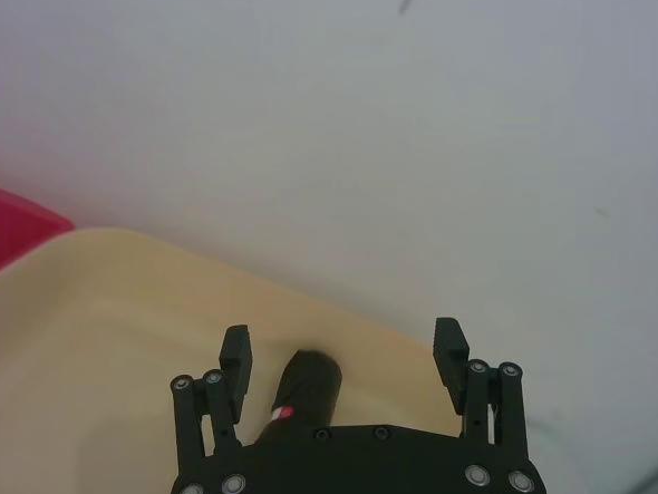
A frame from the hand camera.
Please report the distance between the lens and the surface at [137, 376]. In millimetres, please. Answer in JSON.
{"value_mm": 325}
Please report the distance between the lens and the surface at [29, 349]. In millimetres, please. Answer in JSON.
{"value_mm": 311}
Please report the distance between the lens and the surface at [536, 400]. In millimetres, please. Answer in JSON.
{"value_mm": 406}
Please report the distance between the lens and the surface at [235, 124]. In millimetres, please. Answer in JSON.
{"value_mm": 350}
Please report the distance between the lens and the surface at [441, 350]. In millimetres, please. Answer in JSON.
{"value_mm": 166}
